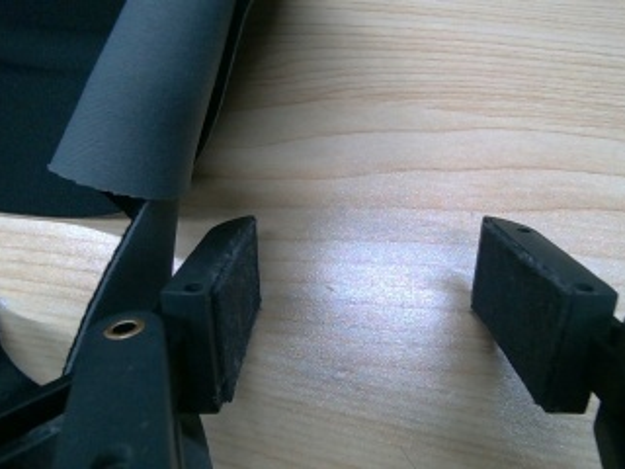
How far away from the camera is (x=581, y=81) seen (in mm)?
156

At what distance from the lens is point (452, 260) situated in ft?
0.407

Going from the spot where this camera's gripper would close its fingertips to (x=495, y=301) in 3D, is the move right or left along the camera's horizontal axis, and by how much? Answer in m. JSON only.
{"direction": "right", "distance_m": 0.024}

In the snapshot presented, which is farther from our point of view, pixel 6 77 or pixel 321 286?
pixel 6 77

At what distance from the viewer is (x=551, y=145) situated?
0.142 metres

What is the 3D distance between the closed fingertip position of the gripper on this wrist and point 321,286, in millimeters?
17

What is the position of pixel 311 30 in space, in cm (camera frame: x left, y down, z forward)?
(0.0, -8.2, 17.0)

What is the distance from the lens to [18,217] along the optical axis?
5.28 inches

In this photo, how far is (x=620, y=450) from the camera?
60mm

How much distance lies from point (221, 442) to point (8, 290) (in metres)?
0.075

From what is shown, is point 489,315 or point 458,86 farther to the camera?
point 458,86

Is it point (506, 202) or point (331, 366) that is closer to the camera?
point (331, 366)

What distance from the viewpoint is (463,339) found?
0.373 feet

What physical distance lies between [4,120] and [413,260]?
14.7cm

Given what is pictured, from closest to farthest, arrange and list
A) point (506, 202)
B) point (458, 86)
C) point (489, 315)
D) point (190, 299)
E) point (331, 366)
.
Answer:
point (190, 299) < point (489, 315) < point (331, 366) < point (506, 202) < point (458, 86)

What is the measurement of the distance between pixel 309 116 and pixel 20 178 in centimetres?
9.6

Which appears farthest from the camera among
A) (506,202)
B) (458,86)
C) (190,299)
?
(458,86)

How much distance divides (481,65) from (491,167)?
0.158 feet

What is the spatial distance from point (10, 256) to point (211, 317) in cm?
9.2

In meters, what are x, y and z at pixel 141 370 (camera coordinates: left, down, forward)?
(0.022, 0.018, 0.056)

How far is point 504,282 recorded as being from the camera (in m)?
0.084

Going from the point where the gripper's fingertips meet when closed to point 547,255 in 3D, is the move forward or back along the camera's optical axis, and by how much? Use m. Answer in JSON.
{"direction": "back", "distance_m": 0.035}

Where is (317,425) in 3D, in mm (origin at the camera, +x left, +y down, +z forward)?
(-1, 47, 105)

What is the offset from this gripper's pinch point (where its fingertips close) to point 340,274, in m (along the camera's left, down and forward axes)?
(0.006, 0.005, 0.011)

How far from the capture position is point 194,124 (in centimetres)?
8.2

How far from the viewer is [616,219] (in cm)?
12.9

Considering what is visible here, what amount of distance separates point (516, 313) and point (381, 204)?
0.062 meters
